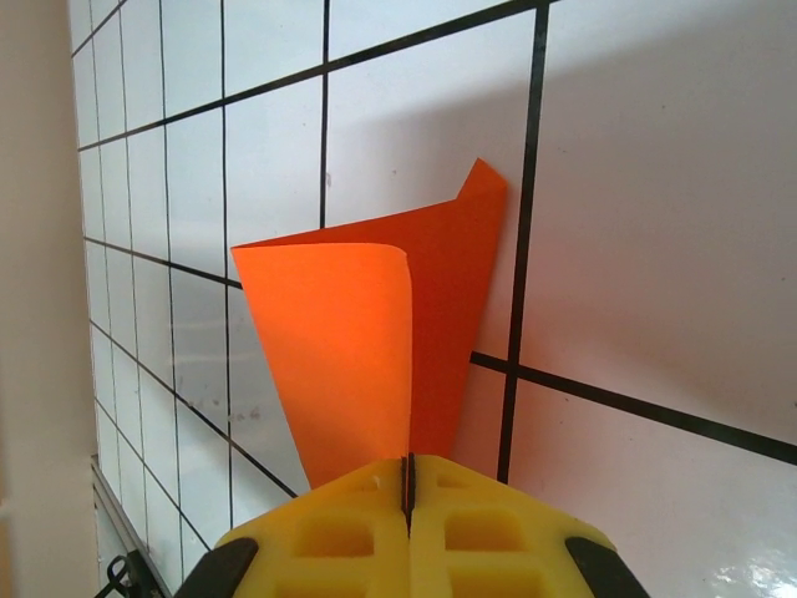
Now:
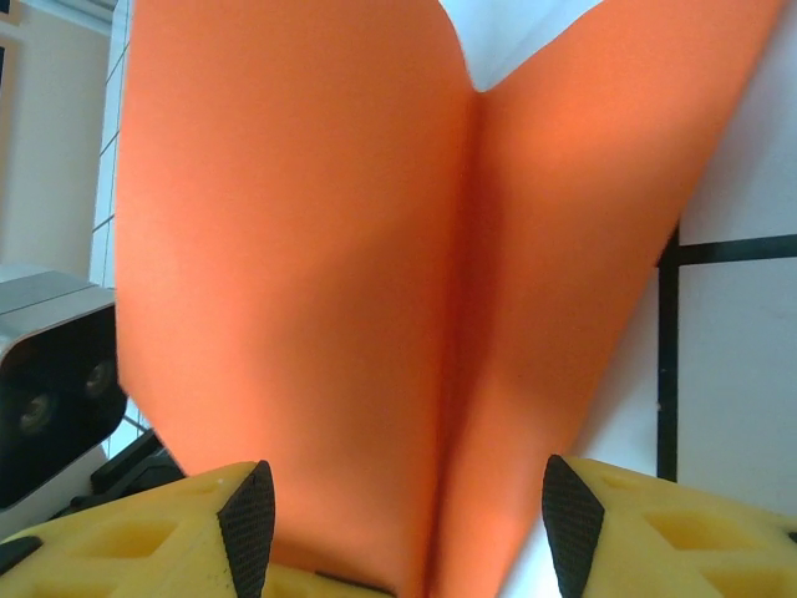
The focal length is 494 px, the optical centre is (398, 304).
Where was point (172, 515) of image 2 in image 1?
on the gripper
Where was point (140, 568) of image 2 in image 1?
on the gripper
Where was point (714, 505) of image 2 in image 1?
on the gripper
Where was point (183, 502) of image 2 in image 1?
on the gripper
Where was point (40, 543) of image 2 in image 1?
on the gripper
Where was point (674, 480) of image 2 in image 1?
on the gripper
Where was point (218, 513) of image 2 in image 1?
on the gripper
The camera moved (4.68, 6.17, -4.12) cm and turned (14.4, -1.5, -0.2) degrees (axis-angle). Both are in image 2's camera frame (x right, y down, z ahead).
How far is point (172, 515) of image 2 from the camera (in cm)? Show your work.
Same point in image 1: it moves with the camera, so can't triangulate
Depth by eye ~ 7.1 cm
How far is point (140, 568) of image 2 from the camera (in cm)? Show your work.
Same point in image 1: it moves with the camera, so can't triangulate
Depth by eye ~ 5.9 cm
